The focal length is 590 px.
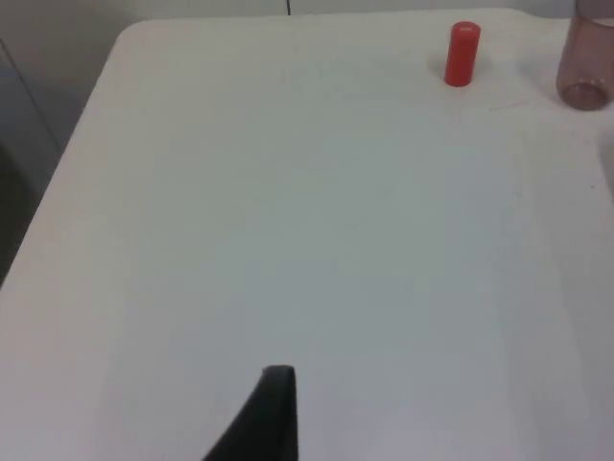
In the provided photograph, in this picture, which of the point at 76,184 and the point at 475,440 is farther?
the point at 76,184

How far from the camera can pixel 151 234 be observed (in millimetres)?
521

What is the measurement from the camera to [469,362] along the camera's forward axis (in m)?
0.424

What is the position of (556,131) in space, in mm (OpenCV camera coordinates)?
(240, -107, 580)

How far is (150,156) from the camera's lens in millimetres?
592

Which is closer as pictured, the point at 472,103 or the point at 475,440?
the point at 475,440

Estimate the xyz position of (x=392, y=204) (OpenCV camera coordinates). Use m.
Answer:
(0.074, -0.033, 0.529)

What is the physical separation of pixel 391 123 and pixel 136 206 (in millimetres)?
266

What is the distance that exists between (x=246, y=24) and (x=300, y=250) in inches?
14.99

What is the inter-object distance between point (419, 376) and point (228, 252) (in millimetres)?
190

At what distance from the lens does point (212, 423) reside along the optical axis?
40.5 centimetres

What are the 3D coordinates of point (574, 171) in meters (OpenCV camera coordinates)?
(0.241, -0.064, 0.542)

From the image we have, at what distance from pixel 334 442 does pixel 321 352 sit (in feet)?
0.221

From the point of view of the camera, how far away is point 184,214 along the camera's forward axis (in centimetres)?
53.6

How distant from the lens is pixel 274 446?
12.1 cm

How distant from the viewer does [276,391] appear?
13.2 cm

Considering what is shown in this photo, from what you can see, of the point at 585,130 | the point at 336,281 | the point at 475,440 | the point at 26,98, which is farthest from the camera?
the point at 26,98

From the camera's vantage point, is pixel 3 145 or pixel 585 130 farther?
pixel 3 145

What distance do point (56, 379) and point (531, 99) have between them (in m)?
0.514

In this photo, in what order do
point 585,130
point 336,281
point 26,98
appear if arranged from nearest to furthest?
point 336,281, point 585,130, point 26,98

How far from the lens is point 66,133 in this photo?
92.5cm

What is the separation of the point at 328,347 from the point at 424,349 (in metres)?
0.070

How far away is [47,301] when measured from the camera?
480 mm
